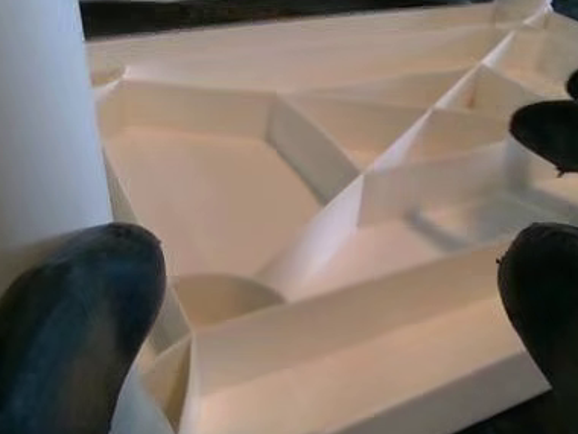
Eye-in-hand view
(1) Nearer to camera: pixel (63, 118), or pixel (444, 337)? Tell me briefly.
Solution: Measured from the camera, the closer of pixel (63, 118) and pixel (444, 337) is pixel (63, 118).
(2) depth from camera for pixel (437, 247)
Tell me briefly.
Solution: Looking through the camera, pixel (437, 247) is about 10.6in away.
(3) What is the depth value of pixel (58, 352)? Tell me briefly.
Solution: The camera sees pixel (58, 352) at a depth of 2.7in.
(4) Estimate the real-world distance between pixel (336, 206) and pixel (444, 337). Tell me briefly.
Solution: In the real scene, pixel (336, 206) and pixel (444, 337) are separated by 2.8in, point to point.
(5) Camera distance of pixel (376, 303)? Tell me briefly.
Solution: From the viewpoint of this photo, pixel (376, 303) is 8.2in away.
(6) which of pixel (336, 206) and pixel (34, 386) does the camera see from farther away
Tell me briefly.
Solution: Depth comparison of pixel (336, 206) and pixel (34, 386): the farther is pixel (336, 206).
